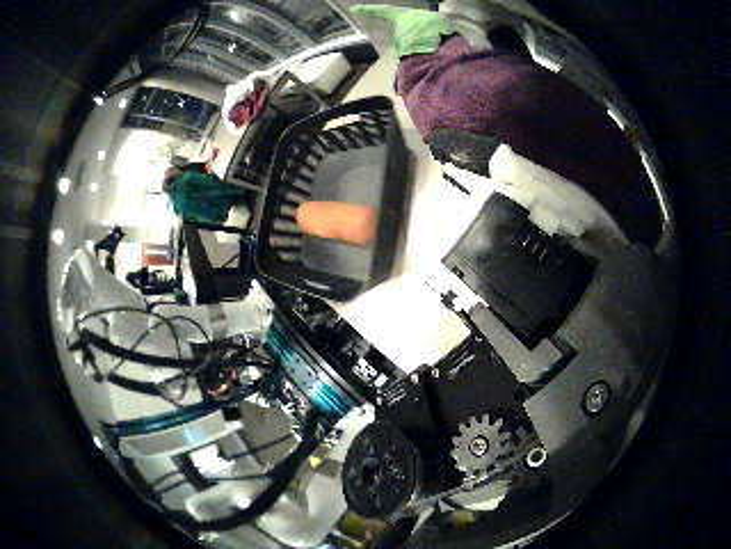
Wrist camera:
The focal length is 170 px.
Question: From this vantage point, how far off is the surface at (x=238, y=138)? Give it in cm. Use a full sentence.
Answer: The distance between the lens and the surface at (x=238, y=138) is 88.8 cm.

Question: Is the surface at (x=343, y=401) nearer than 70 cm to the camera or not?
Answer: Yes

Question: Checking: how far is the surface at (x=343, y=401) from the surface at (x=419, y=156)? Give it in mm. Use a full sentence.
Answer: The segment joining the surface at (x=343, y=401) and the surface at (x=419, y=156) has a length of 591 mm.

